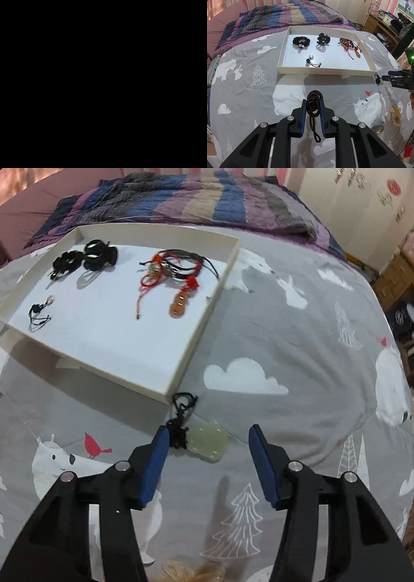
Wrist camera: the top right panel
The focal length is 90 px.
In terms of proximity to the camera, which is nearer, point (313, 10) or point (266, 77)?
point (266, 77)

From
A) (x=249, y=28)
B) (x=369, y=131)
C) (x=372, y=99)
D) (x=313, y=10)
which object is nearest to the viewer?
(x=369, y=131)

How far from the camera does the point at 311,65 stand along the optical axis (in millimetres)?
266

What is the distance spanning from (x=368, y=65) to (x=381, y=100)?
147 millimetres

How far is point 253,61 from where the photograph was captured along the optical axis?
257 millimetres

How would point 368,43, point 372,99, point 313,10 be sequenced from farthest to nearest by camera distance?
point 313,10
point 368,43
point 372,99

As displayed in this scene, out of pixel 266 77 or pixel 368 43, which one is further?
pixel 368 43

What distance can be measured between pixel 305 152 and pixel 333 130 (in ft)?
0.500

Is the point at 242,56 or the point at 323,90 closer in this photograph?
the point at 323,90

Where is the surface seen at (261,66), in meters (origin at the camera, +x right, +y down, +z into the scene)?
(-0.160, -0.054, 0.249)

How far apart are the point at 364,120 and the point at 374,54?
1.076 ft

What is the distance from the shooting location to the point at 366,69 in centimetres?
28.4

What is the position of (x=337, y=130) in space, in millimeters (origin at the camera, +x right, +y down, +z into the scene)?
(22, 39, 63)

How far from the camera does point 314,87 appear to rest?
0.769 feet

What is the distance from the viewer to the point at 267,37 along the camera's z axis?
0.324 m

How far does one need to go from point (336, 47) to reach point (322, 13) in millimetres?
1155

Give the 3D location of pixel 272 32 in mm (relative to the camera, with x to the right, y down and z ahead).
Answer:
(-434, -570, 807)

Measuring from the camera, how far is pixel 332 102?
0.714ft

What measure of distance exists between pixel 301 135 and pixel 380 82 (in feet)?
1.152

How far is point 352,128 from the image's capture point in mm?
66

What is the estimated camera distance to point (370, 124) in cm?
19.3

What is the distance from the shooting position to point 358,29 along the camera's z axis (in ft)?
6.732

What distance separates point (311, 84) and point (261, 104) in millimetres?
145
